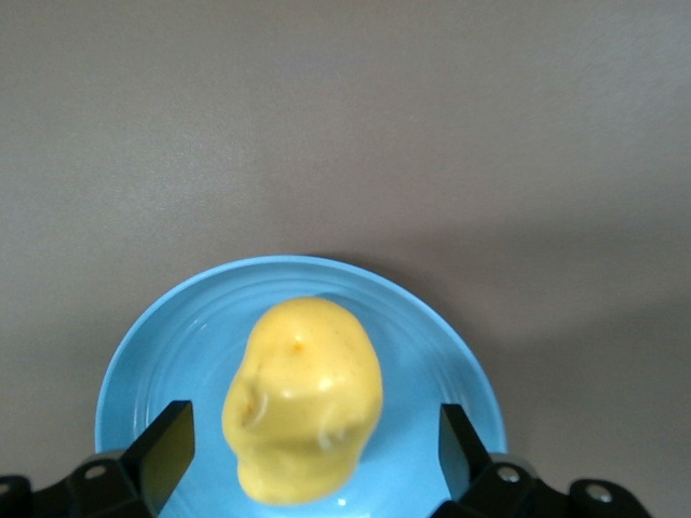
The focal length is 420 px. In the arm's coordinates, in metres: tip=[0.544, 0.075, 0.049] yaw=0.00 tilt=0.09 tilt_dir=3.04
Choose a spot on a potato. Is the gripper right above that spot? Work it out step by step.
Potato: at (305, 400)
Going straight down, the gripper lands at: (320, 412)
Offset right in the image ≈ -0.006 m
Offset up in the image ≈ 0.004 m
Image right, in the arm's axes = (cos(yaw), sin(yaw)) = (cos(0.00), sin(0.00)) = (1.000, 0.000)
Image up, in the arm's axes = (-sin(yaw), cos(yaw)) = (0.000, 1.000)
Move = offset right × image right + offset up × image up = -0.006 × (1.000, 0.000) + 0.004 × (0.000, 1.000) = (-0.006, 0.004) m
Target = tip + move = (0.544, 0.075) + (-0.006, 0.004) = (0.538, 0.079) m
Distance to move = √((-0.006)² + 0.004²) = 0.007 m
Lined up (within 0.02 m)? 0.007 < 0.02, so yes
